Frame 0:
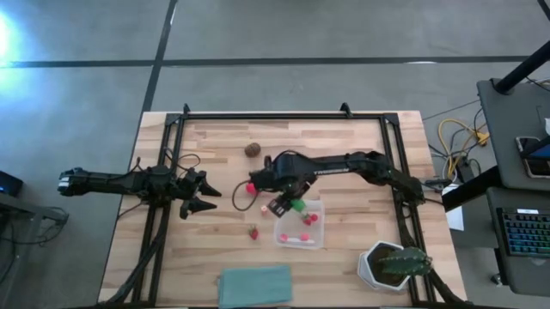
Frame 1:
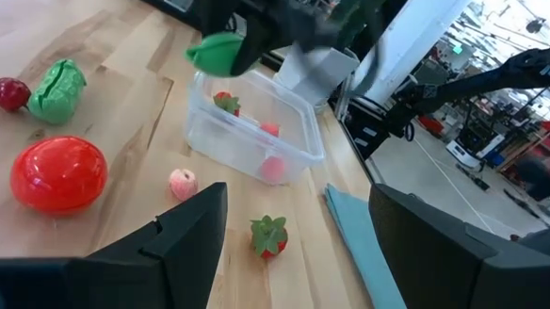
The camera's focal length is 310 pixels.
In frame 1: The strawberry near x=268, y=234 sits 19cm from the gripper's fingertips.
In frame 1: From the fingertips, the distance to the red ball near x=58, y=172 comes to 17cm.
